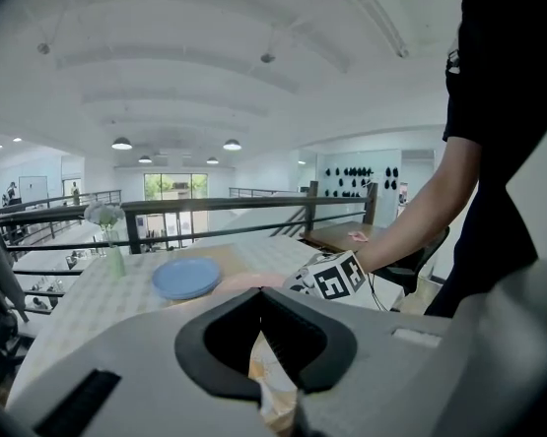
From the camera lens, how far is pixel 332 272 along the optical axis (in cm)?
22.8

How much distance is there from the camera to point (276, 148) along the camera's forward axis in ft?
13.389

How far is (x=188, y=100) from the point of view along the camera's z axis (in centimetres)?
267.8

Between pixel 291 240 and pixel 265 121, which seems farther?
pixel 265 121

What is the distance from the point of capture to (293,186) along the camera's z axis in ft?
13.480

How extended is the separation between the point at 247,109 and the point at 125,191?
5.163 meters

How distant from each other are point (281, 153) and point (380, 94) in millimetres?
2809

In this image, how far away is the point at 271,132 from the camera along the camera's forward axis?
4043 mm

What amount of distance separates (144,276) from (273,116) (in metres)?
4.669

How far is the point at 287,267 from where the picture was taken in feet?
2.143

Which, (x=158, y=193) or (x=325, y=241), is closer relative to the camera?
(x=325, y=241)

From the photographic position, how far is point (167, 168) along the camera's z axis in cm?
452.7

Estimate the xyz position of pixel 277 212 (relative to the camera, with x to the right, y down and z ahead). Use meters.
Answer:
(0.075, -0.120, 2.815)

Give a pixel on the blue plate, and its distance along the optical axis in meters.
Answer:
[186, 278], 0.492 meters

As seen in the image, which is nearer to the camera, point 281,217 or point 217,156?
point 281,217

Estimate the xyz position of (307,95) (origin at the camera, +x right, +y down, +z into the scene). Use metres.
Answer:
(0.829, -2.828, 2.835)

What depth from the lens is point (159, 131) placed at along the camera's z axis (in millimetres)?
3417

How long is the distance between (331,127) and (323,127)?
0.650 feet
